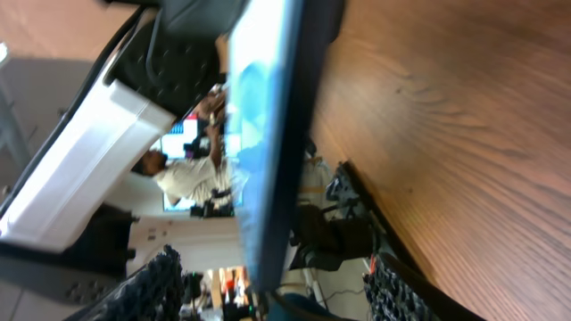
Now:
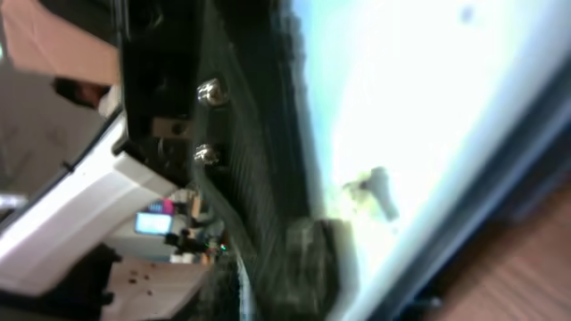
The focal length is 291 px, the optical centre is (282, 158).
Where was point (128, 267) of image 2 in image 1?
[145, 225]
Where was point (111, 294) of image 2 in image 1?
[134, 250]
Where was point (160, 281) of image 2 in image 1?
[178, 235]
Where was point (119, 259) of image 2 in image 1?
[136, 219]
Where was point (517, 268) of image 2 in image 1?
[546, 180]
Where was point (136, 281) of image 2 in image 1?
[155, 237]
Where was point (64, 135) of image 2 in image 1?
hidden
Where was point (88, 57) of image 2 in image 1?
[79, 29]
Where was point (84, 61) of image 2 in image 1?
[75, 34]
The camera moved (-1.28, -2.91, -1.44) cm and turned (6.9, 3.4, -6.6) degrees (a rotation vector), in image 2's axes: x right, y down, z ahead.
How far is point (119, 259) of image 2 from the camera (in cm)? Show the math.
Same point in image 1: (136, 219)
Lens distortion: small
Corrected for the turn = (136, 219) rotated by (-6.9, -3.4, 6.6) degrees = (100, 240)
Parallax in x = 100 - 119 = -19 px
Pixels from centre = 100 - 282 = -182 px
Depth = (focal length * move right - pixels from centre * move ahead) / parallax = (291 * (-1.28) - (-182) * (-1.44)) / (-19) = (-372.48 - 262.08) / (-19) = -634.56 / (-19) = 33.4 cm
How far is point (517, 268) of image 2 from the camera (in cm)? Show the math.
Same point in image 1: (546, 180)
Lens distortion: small
Corrected for the turn = (546, 180) rotated by (-6.9, -3.4, 6.6) degrees = (515, 242)
Parallax in y = 242 - 268 = -26 px
Pixels from centre = 242 - 158 = 84 px
Depth = (focal length * move down - pixels from centre * move ahead) / parallax = (291 * (-2.91) - 84 * (-1.44)) / (-26) = (-846.81 - (-120.96)) / (-26) = -725.85 / (-26) = 27.9 cm
